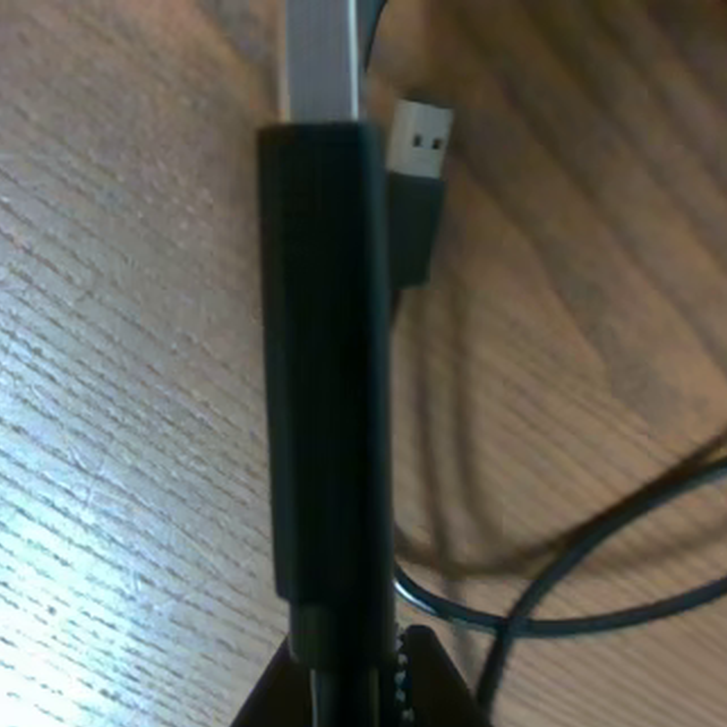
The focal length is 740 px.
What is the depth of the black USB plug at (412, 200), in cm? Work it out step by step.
Actual size ≈ 3.5 cm
Edge pixels: (402, 289), (423, 105)
Size in the image = √((423 - 402)² + (289 - 105)²) = 185 px
Depth = focal length × actual size / size in the image = 740 × 3.5 / 185 = 14.0 cm
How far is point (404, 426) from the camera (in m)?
0.16
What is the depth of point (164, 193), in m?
0.14
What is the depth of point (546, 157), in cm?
14.9
